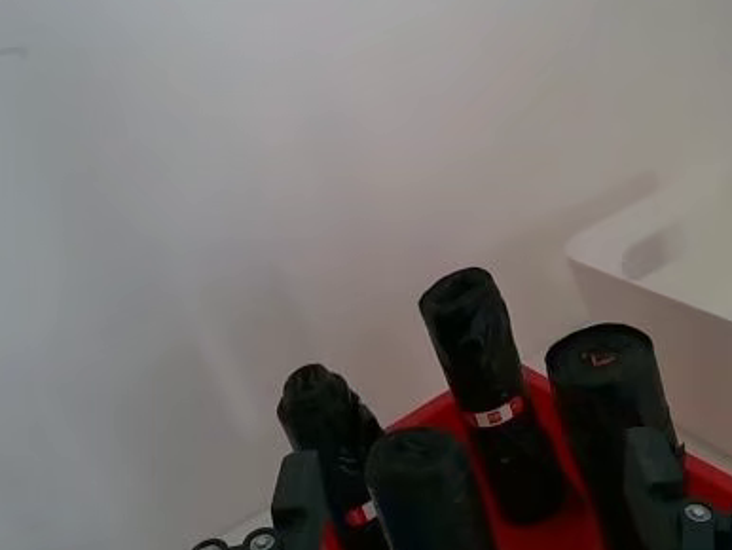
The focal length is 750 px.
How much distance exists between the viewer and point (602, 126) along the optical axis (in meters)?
0.597

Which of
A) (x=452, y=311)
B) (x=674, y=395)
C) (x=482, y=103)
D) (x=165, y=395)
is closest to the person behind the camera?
(x=452, y=311)

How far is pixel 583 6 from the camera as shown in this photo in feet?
1.853

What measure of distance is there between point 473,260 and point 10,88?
331 mm

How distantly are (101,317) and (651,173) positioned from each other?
451 mm

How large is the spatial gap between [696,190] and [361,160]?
262 millimetres

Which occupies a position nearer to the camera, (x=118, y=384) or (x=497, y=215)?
(x=118, y=384)

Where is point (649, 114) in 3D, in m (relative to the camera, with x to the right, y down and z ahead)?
(0.243, -0.137, 0.613)

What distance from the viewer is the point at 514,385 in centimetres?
41.2

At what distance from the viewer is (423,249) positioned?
558mm

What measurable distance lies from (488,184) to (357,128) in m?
0.116

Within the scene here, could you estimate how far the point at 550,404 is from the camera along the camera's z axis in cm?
45.2

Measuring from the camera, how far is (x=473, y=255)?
1.889ft

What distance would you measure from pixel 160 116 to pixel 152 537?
10.86 inches

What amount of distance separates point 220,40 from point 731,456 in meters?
0.405

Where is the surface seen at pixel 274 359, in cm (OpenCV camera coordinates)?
(-6.2, 5.7, 52.9)

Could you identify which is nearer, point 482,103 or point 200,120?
point 200,120

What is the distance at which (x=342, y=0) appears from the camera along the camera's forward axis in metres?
0.493

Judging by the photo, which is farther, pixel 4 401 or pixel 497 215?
pixel 497 215

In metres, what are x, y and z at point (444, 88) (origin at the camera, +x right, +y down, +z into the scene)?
(0.058, -0.137, 0.536)

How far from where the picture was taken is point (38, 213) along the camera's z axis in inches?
17.87

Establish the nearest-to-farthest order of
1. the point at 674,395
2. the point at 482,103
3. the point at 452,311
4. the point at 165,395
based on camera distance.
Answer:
1. the point at 452,311
2. the point at 674,395
3. the point at 165,395
4. the point at 482,103

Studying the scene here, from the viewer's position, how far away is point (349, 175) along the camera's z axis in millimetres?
523
